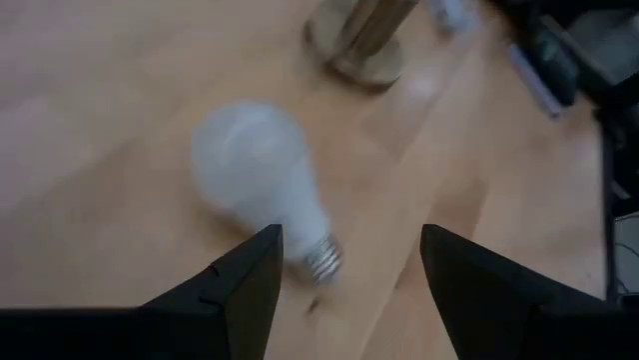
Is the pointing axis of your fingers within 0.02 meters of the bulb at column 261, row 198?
No.
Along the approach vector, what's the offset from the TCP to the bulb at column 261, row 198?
Approximately 2.1 inches.
